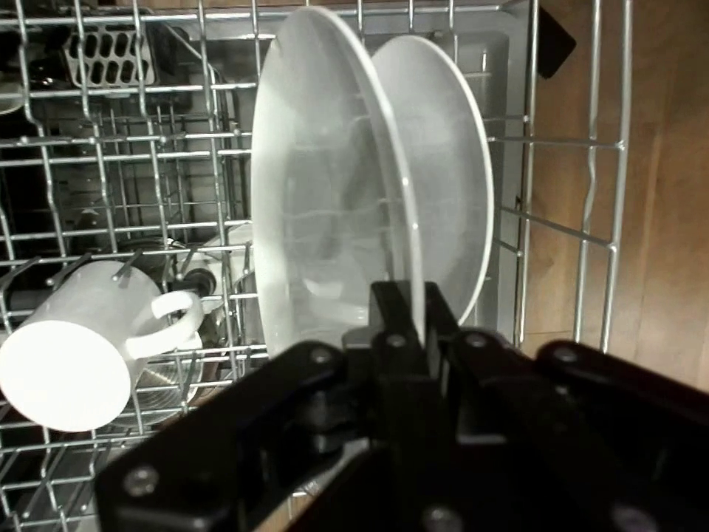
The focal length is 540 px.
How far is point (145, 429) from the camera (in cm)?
49.6
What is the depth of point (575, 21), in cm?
98.6
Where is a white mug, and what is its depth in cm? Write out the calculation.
Location: (72, 357)
Opposite edges: (20, 412), (158, 286)
Size in the image = √((158 - 20)² + (412 - 286)²) = 187 px
Actual size ≈ 12.1 cm
Depth = focal length × actual size / size in the image = 540 × 12.1 / 187 = 34.9 cm
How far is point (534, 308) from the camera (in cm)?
112.7
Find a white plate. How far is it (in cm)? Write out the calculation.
Location: (423, 82)
Opposite edges: (414, 36), (477, 297)
Size in the image = √((477 - 414)² + (297 - 36)²) = 268 px
Actual size ≈ 15.7 cm
Depth = focal length × actual size / size in the image = 540 × 15.7 / 268 = 31.6 cm
